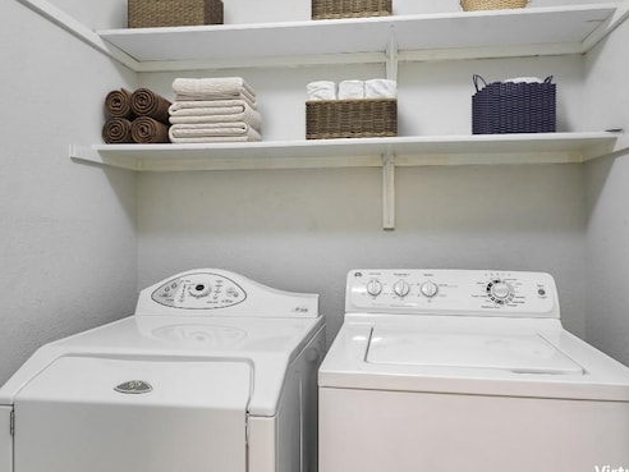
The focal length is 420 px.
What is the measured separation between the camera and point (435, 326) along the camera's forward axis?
138cm

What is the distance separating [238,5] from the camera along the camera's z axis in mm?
1846

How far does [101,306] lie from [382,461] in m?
1.23

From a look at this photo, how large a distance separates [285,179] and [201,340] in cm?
82

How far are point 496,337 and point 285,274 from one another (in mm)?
908

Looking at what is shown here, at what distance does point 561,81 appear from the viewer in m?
1.62

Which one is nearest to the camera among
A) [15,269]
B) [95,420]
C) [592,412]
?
[592,412]

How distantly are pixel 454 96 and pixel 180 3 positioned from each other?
112 centimetres

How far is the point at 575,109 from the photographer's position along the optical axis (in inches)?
63.7

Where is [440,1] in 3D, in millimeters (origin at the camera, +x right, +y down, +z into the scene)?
(528, -978, 1696)

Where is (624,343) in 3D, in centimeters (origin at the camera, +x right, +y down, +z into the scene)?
(101, 35, 130)

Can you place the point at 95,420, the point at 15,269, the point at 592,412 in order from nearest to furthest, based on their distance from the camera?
the point at 592,412
the point at 95,420
the point at 15,269

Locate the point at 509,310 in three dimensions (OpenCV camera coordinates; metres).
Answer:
(0.66, 0.25, 1.38)

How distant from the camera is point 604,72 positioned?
142cm

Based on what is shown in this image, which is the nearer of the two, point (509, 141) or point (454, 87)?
point (509, 141)

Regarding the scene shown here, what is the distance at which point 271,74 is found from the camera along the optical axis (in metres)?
1.83

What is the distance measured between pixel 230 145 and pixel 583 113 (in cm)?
139

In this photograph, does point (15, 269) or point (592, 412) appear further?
point (15, 269)

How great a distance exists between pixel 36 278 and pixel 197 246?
641 millimetres

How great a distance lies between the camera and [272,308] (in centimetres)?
156

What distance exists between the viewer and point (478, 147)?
5.08ft

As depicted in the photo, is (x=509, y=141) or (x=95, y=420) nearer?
(x=95, y=420)

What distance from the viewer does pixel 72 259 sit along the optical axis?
1.52 metres
